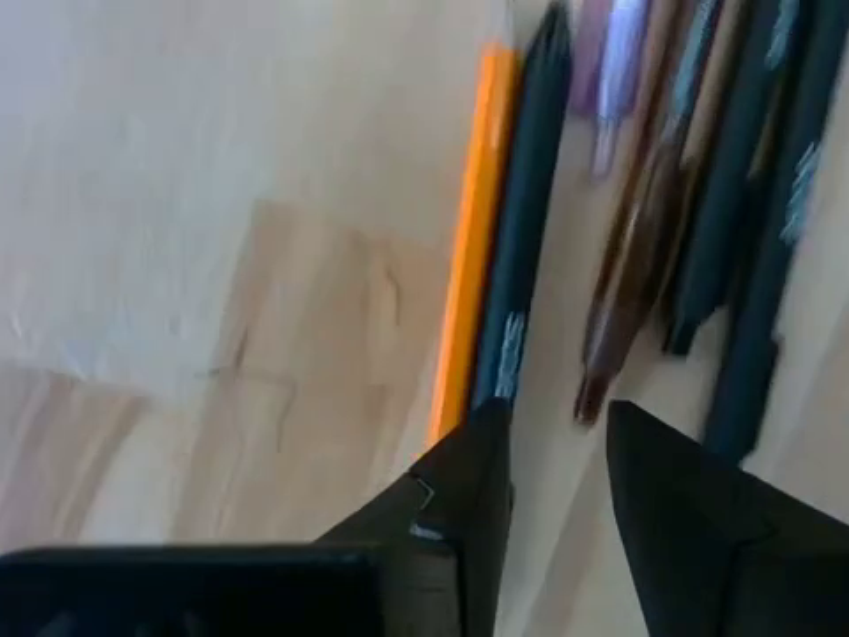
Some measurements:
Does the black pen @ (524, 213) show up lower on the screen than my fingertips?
No.

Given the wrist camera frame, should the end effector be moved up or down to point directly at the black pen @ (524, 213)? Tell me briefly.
In the picture, up.

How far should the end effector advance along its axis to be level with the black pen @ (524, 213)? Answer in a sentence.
The black pen @ (524, 213) is 0.026 m ahead.

